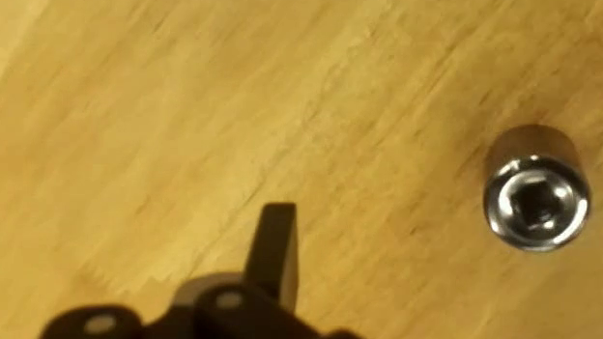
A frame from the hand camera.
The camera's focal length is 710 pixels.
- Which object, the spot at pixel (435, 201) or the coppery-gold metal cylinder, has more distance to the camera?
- the spot at pixel (435, 201)
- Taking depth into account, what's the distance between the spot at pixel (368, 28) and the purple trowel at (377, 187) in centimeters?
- I don't see any purple trowel in this image.
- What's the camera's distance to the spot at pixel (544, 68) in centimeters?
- 19.8 cm
